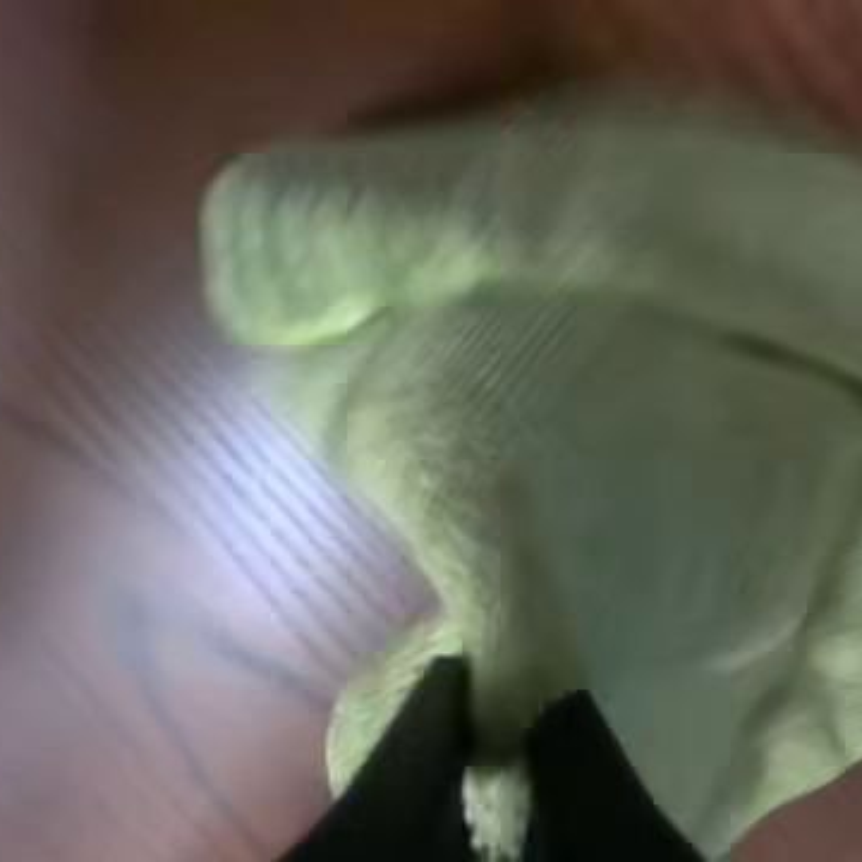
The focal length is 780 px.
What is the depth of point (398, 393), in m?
0.214
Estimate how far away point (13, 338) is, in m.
0.251
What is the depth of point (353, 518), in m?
0.241
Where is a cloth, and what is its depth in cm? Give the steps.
Position in the image: (800, 489)
Endpoints: (664, 103), (835, 773)
Apparent size = √((835 - 664)² + (773 - 103)²) = 691 px
Real size ≈ 19.2 cm
Distance = focal length × real size / apparent size = 780 × 19.2 / 691 = 21.7 cm
